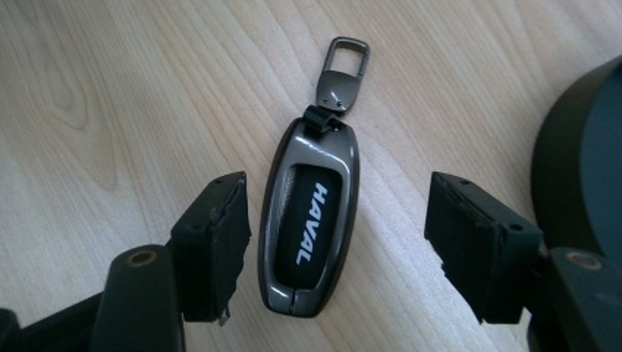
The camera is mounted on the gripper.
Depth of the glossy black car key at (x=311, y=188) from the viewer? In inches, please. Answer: 5.5 in from the camera.
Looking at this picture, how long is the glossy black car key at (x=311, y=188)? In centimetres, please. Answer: 13.6 cm end to end.
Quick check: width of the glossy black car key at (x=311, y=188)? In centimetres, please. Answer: I'd put it at 3.8 cm.
